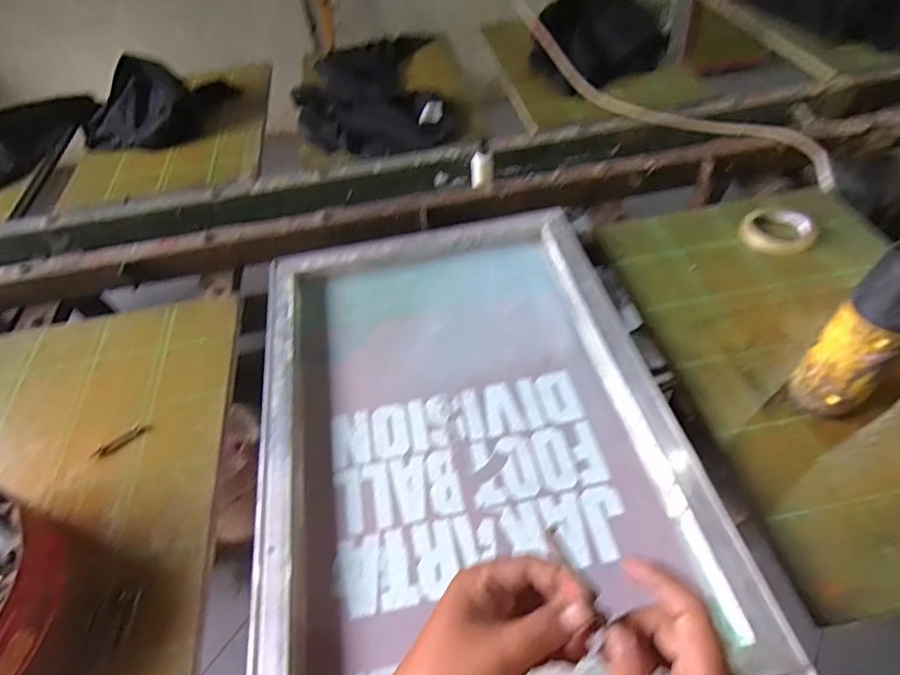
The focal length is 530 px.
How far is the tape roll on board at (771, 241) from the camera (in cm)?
82.6
